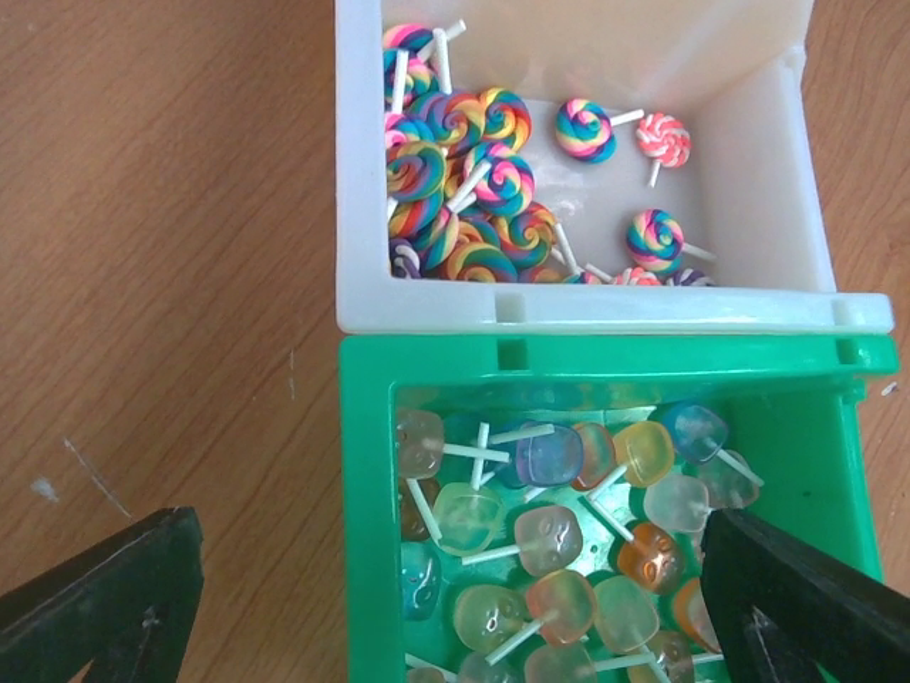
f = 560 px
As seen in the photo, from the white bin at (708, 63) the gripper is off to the left.
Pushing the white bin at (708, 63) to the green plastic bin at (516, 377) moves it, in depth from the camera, closer
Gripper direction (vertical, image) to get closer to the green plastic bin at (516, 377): up.
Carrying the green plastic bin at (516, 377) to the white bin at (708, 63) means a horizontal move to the right in the frame.
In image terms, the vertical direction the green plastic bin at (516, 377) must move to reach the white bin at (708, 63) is up.
